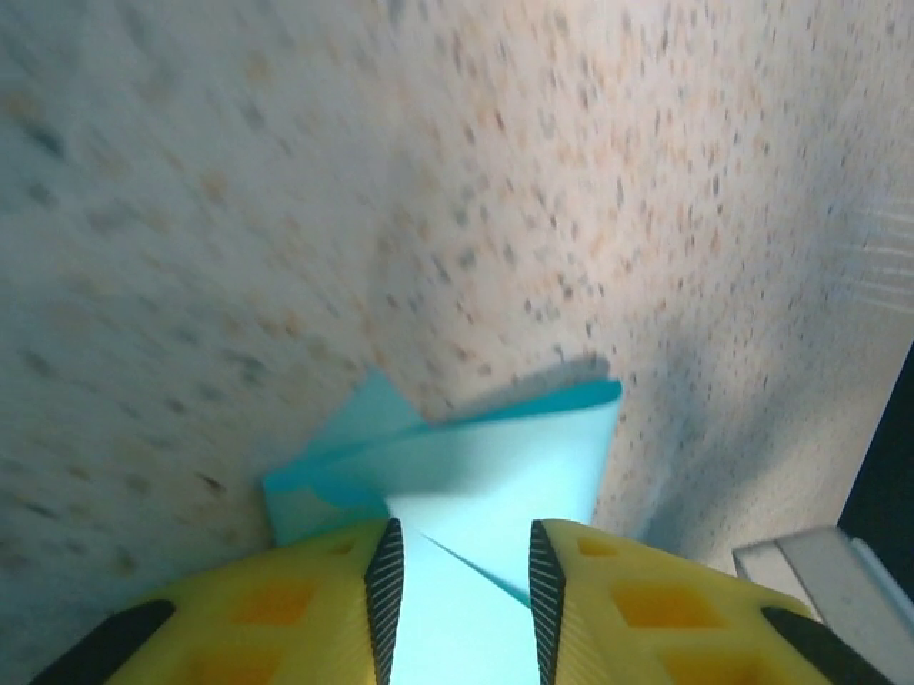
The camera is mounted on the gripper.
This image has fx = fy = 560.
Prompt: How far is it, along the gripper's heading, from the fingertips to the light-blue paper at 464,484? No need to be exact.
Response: 1 centimetre

